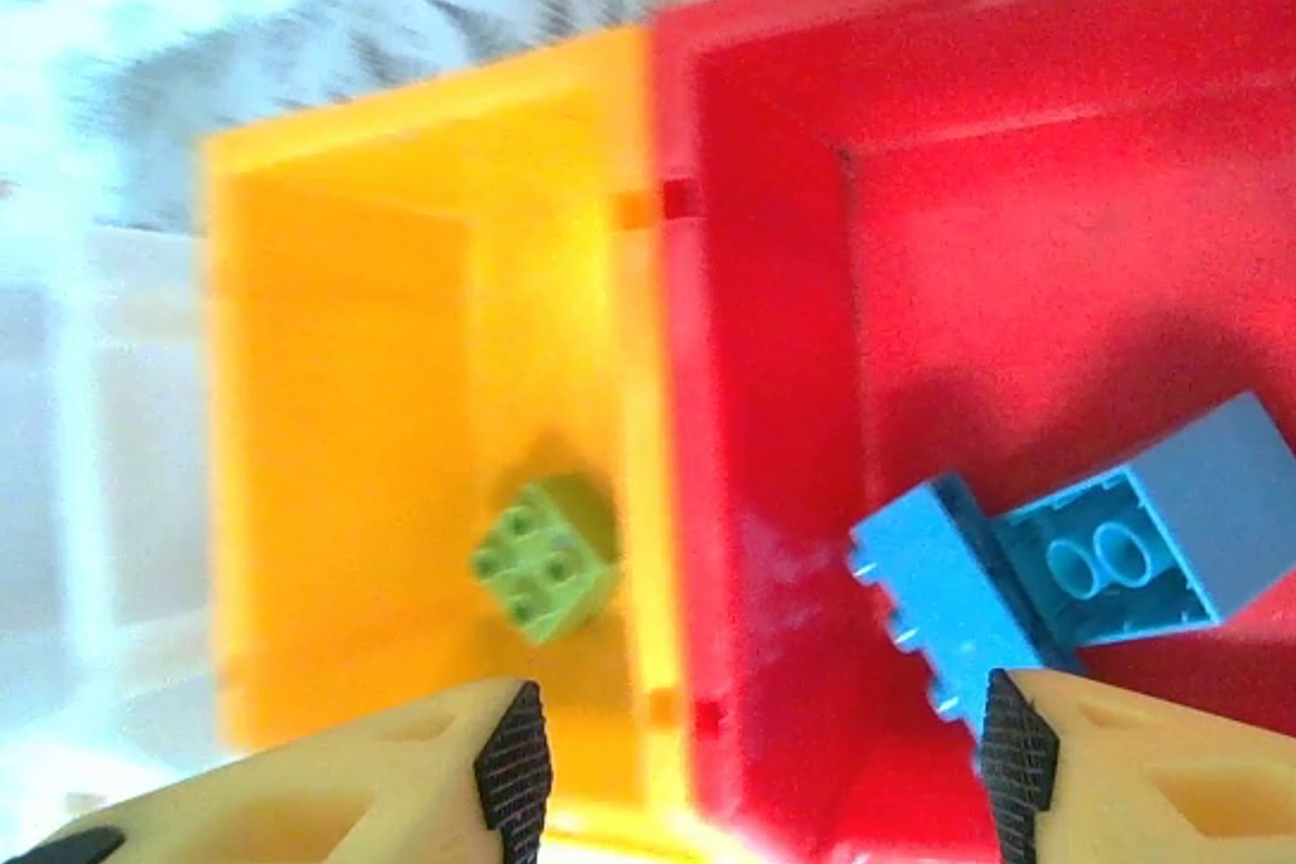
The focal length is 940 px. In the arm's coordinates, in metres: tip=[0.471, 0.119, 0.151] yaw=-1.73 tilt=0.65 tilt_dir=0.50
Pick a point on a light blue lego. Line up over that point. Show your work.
Light blue lego: pixel (1163, 542)
Spot straight below the gripper: (973, 566)
Gap right in the picture ≈ 0.036 m
Gap up in the picture ≈ 0.006 m
Picture right, in the arm's axes = (cos(yaw), sin(yaw)) = (cos(-1.73), sin(-1.73)) = (-0.159, -0.987)
Picture up, in the arm's axes = (-sin(yaw), cos(yaw)) = (0.987, -0.159)
Move = gap right · picture right + gap up · picture up = 0.036 · (-0.159, -0.987) + 0.006 · (0.987, -0.159) = (0.000, -0.036) m
Target = tip + move = (0.471, 0.119) + (0.000, -0.036) = (0.471, 0.083) m
Length of the move = √(0.000² + (-0.036)²) = 0.036 m
Lined up already (within 0.02 m)? 0.036 ≥ 0.02, so no
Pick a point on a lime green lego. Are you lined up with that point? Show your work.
Lime green lego: pixel (542, 559)
Spot straight below the gripper: (973, 566)
Gap right in the picture ≈ -0.111 m
Gap up in the picture ≈ -0.006 m
Picture right, in the arm's axes = (cos(yaw), sin(yaw)) = (cos(-1.73), sin(-1.73)) = (-0.159, -0.987)
Picture up, in the arm's axes = (-sin(yaw), cos(yaw)) = (0.987, -0.159)
Move = gap right · picture right + gap up · picture up = -0.111 · (-0.159, -0.987) + (-0.006) · (0.987, -0.159) = (0.012, 0.111) m
Target = tip + move = (0.471, 0.119) + (0.012, 0.111) = (0.483, 0.230) m
Length of the move = √(0.012² + 0.111²) = 0.112 m
Lined up (within 0.02 m)? 0.112 ≥ 0.02, so no
